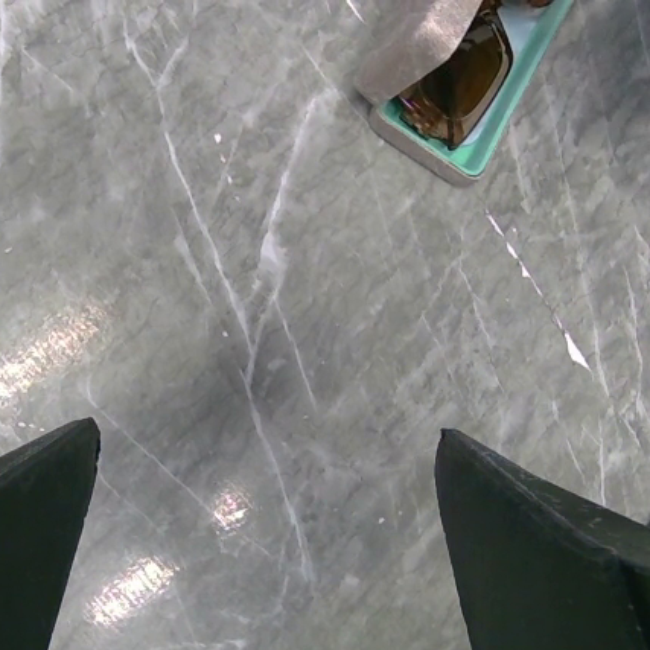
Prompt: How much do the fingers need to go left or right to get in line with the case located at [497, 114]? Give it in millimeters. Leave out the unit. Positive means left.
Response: -113

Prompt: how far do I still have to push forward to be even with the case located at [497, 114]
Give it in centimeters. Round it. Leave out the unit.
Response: 22

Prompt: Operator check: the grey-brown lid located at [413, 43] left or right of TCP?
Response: right

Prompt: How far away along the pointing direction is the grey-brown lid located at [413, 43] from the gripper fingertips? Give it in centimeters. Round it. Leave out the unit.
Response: 17

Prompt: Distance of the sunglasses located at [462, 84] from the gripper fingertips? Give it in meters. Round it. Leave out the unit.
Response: 0.24

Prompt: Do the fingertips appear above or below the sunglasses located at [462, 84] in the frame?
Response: below

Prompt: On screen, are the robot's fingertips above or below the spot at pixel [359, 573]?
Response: above

